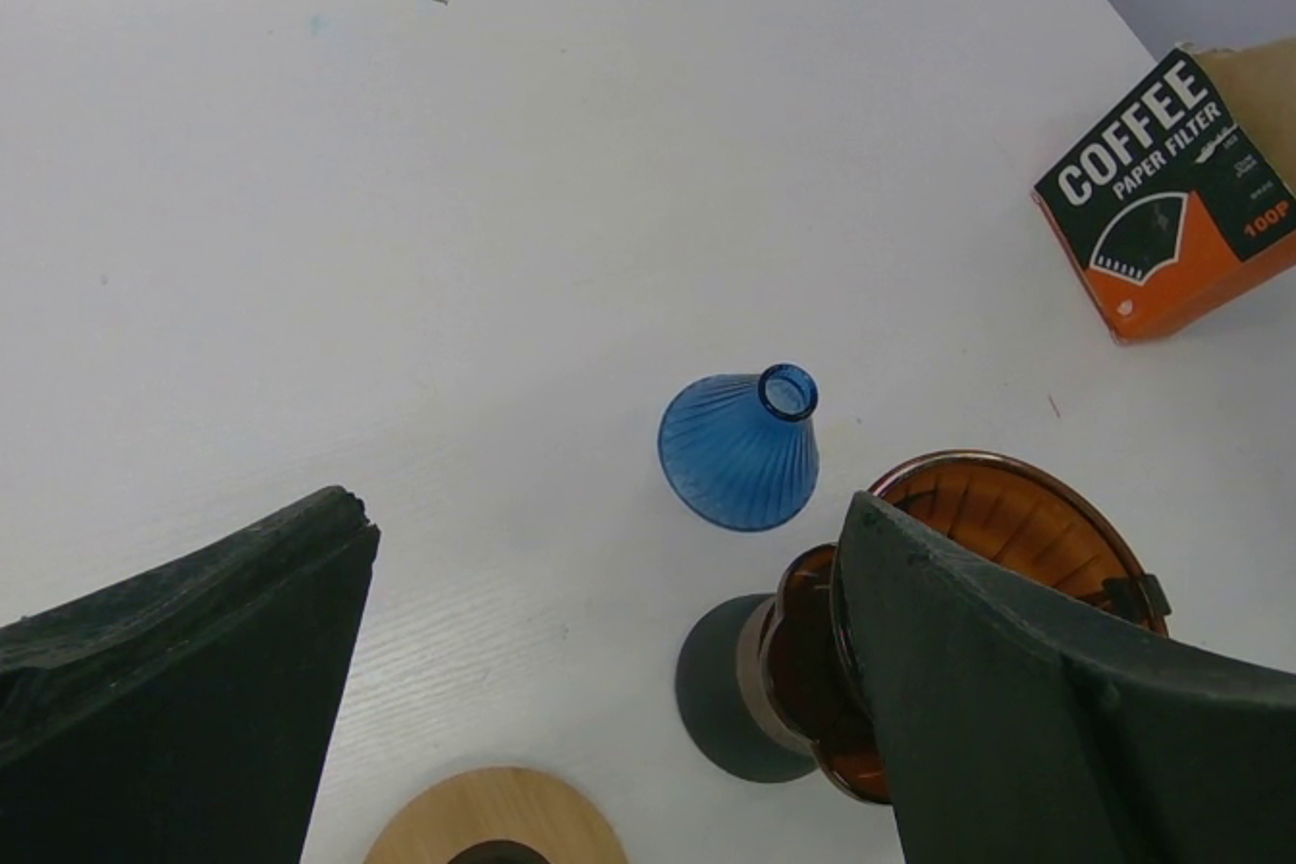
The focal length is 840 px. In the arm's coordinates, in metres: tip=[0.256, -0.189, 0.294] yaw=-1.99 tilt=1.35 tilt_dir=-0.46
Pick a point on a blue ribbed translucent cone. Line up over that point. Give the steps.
Blue ribbed translucent cone: at (739, 454)
Spot straight below the gripper: (508, 702)
Gap right in the image ≈ 0.106 m
Gap up in the image ≈ 0.120 m
Image right, in the arm's axes = (cos(yaw), sin(yaw)) = (cos(-1.99), sin(-1.99)) = (-0.407, -0.913)
Image up, in the arm's axes = (-sin(yaw), cos(yaw)) = (0.913, -0.407)
Move = gap right * image right + gap up * image up = 0.106 * (-0.407, -0.913) + 0.120 * (0.913, -0.407) = (0.066, -0.146) m
Goal = tip + move = (0.256, -0.189) + (0.066, -0.146) = (0.322, -0.335) m
Distance to move = sqrt(0.066^2 + (-0.146)^2) = 0.160 m
Lined up before the move (within 0.02 m)? 0.160 >= 0.02, so no
